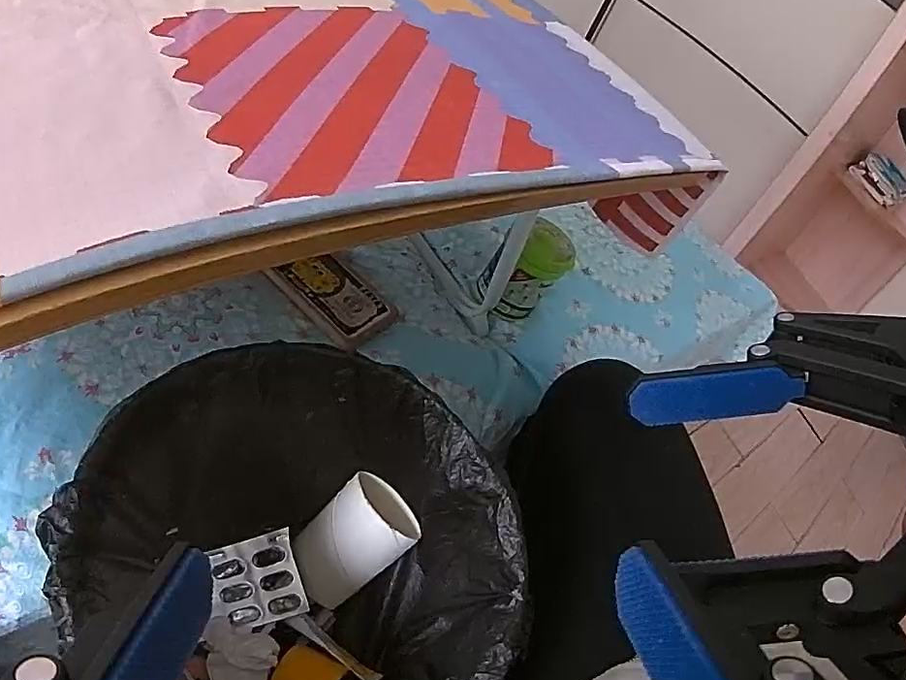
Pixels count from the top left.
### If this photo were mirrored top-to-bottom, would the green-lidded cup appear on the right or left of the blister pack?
Right.

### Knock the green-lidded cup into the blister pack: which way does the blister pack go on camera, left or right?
Left.

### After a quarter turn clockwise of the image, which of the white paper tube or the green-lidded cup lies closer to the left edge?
The white paper tube.

